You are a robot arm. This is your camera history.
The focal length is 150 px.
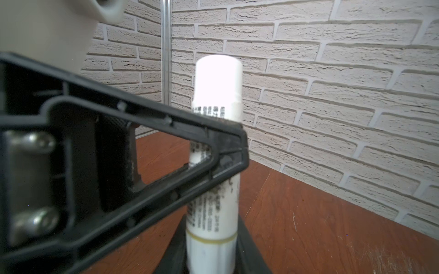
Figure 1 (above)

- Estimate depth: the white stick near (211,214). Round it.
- around 6 cm
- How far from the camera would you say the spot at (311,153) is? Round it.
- around 51 cm
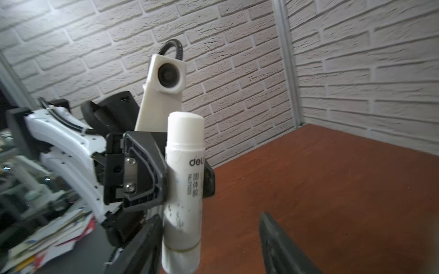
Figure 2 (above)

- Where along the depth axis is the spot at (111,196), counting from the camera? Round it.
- around 14 cm
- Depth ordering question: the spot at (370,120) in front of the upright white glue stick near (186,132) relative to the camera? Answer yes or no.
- no
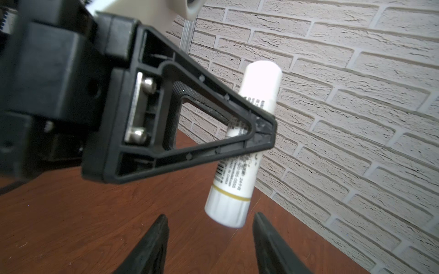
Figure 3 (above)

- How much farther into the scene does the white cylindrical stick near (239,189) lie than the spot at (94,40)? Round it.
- around 2 cm
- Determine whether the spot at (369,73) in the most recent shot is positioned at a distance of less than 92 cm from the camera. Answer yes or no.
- yes
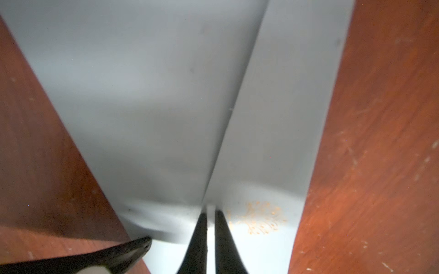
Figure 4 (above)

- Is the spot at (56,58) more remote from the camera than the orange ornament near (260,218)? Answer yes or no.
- no
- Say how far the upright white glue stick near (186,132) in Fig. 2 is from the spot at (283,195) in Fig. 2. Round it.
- around 43 cm
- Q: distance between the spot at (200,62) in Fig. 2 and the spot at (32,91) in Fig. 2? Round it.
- around 62 cm
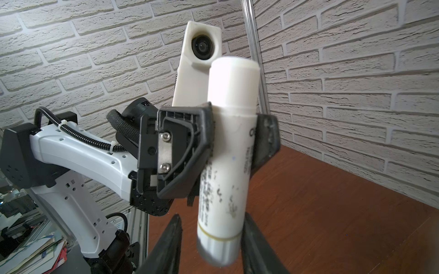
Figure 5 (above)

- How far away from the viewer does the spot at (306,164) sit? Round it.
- around 62 cm
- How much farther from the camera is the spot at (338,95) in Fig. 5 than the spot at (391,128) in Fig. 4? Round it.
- 44 cm
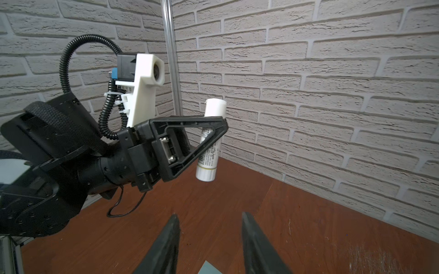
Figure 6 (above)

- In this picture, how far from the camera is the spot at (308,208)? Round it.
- around 53 cm
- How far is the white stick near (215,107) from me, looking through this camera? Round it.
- around 17 cm
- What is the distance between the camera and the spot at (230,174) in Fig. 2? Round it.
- around 60 cm
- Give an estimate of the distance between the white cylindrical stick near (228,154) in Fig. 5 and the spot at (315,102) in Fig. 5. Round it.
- around 66 cm
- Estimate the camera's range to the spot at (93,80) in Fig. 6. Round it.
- around 57 cm
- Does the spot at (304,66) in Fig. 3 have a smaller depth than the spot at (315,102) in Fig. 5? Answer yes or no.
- yes
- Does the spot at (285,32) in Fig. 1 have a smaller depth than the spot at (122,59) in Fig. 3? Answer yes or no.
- no
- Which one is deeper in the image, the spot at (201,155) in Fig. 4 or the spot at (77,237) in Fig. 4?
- the spot at (77,237) in Fig. 4
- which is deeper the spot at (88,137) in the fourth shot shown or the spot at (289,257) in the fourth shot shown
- the spot at (289,257) in the fourth shot shown
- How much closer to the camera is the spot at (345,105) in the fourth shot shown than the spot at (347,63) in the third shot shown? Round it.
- 36 cm
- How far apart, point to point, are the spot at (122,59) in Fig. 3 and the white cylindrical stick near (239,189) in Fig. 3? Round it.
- around 8 cm
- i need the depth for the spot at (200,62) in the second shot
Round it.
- around 64 cm
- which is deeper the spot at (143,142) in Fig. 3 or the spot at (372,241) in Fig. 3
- the spot at (372,241) in Fig. 3
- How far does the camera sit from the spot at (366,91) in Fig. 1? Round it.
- around 40 cm
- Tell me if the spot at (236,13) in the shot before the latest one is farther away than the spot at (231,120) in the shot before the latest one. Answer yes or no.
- yes
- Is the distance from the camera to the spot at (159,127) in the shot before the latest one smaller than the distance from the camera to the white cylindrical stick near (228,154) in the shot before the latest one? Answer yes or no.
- no
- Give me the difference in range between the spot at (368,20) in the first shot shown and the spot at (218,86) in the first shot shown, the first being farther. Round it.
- around 30 cm
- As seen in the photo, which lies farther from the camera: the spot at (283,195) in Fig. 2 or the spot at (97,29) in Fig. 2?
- the spot at (97,29) in Fig. 2
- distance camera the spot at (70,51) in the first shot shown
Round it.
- around 8 cm
